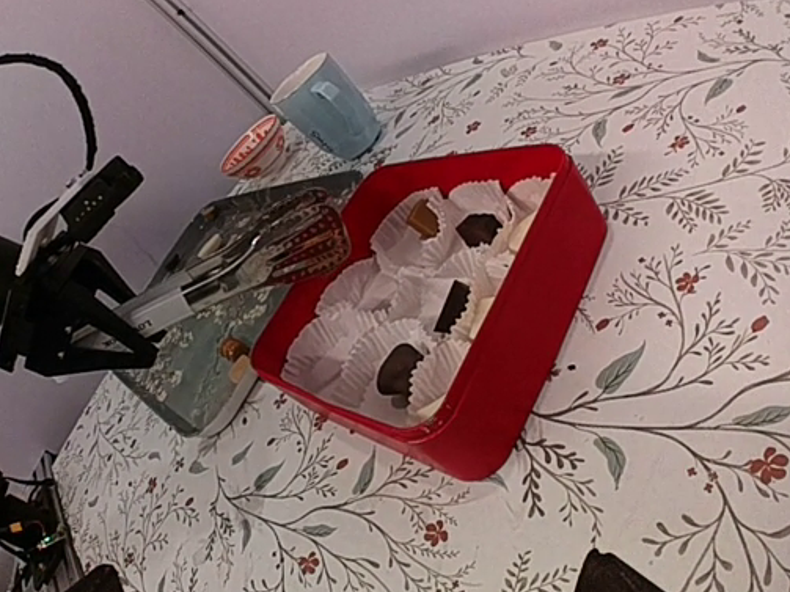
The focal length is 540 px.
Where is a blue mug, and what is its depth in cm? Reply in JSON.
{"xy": [319, 99], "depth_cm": 51.0}
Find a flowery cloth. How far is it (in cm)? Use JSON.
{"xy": [302, 562], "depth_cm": 30.1}
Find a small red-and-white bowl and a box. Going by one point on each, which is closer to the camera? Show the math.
Small red-and-white bowl: at (256, 154), depth ≈ 70.5 cm
Box: at (468, 437), depth ≈ 23.5 cm
Comparison: 23.5 < 70.5
Closer: box
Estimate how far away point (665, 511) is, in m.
0.185
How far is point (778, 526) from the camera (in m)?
0.148
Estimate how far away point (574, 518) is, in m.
0.212
